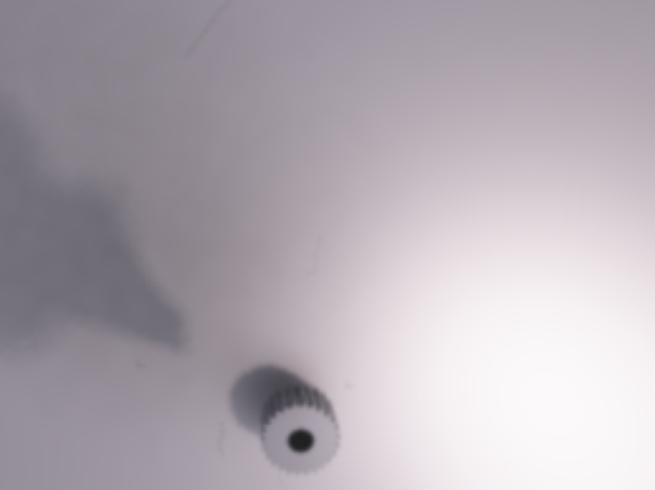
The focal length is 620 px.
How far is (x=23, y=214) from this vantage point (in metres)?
0.15

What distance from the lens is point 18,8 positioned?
14.9cm

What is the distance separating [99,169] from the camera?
15.6 cm

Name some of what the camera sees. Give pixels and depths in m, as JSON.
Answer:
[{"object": "gear", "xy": [302, 446], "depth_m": 0.164}]

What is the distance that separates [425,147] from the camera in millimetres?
166

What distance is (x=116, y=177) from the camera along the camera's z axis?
15.7 centimetres
